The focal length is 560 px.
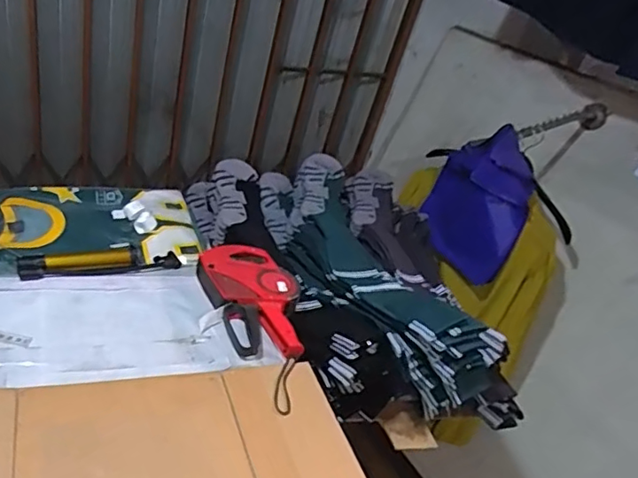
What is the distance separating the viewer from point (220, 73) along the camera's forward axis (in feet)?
6.812

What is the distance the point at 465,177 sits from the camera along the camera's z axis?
1.479 metres

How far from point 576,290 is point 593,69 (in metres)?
0.596

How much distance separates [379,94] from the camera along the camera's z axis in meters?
2.236

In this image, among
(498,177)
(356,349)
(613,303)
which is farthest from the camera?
(613,303)

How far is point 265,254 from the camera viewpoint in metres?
0.917

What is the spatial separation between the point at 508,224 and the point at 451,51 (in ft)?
2.721

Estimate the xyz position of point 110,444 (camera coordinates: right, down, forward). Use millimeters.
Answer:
(-236, 234, 594)

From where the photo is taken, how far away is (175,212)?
1.076m

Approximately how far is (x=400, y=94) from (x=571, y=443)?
4.113ft

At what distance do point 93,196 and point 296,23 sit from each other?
4.058 feet

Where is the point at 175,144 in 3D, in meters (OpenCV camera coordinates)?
(-0.554, -0.363, 2.108)

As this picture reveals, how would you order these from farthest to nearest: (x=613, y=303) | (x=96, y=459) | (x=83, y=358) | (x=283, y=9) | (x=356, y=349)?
(x=283, y=9), (x=613, y=303), (x=356, y=349), (x=83, y=358), (x=96, y=459)

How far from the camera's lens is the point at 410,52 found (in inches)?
83.85

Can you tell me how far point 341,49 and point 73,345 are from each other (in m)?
1.700

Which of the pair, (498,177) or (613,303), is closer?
(498,177)

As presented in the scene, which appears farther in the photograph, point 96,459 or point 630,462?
point 630,462

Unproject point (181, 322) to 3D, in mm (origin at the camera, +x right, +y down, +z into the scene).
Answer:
(-205, 124, 804)

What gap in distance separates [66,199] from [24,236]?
15.3cm

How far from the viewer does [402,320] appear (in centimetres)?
83.2

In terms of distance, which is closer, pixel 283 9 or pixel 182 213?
pixel 182 213

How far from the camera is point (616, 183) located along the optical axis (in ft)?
5.265

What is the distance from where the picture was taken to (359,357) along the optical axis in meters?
0.815
